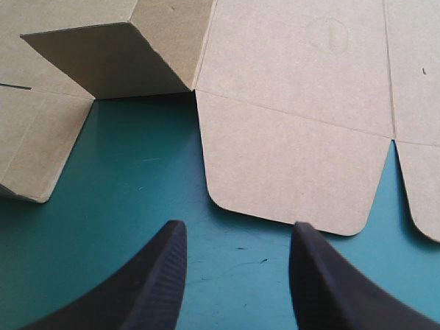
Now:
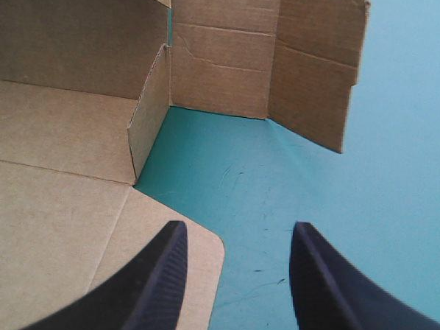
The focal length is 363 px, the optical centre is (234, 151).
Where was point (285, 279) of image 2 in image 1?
[269, 260]
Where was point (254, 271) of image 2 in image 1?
[237, 249]
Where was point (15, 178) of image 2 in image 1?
out of view
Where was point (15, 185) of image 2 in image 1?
out of view
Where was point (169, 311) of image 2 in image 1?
on the gripper
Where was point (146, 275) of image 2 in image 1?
on the gripper
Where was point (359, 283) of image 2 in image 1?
on the gripper
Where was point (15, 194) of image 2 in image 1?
out of view
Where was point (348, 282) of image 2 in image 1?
on the gripper
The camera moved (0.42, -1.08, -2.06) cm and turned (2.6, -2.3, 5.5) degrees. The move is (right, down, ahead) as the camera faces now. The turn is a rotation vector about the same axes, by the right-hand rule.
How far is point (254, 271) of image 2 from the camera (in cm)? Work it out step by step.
Same point in image 1: (237, 249)
Lens distortion: small
Corrected for the turn = (237, 249) rotated by (-2.6, 2.3, -5.5) degrees = (262, 266)
Shift in x = 262 - 254 = 8 px, too small to triangulate
Estimated depth ≈ 28.1 cm
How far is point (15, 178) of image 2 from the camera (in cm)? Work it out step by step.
Same point in image 1: out of view, so can't triangulate
Estimated depth ≈ 33.6 cm
